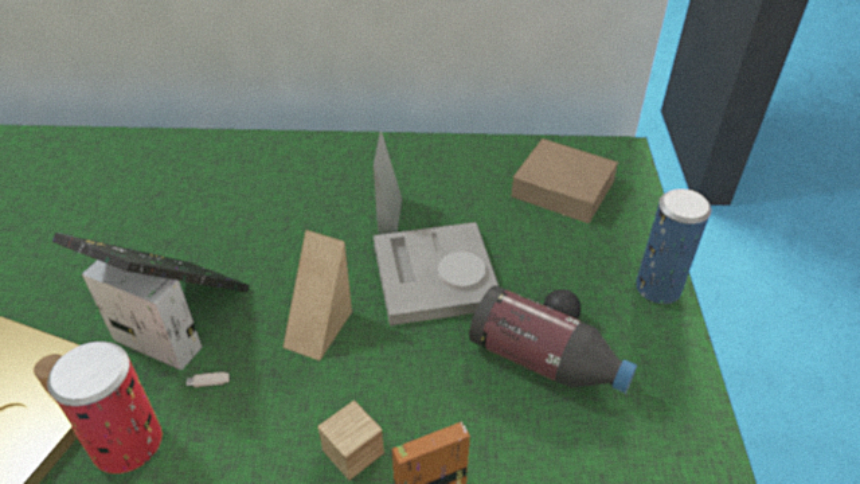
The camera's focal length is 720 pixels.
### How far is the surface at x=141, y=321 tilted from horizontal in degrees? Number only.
90

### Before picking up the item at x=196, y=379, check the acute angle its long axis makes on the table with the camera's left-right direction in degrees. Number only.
8

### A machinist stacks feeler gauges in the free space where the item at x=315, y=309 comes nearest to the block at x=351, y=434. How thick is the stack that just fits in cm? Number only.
9.2

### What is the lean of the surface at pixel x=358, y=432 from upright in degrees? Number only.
90

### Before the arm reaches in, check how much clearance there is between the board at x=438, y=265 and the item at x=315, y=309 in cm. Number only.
4.0

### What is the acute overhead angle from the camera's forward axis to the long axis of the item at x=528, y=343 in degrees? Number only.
59

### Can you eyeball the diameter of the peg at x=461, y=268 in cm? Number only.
5.5

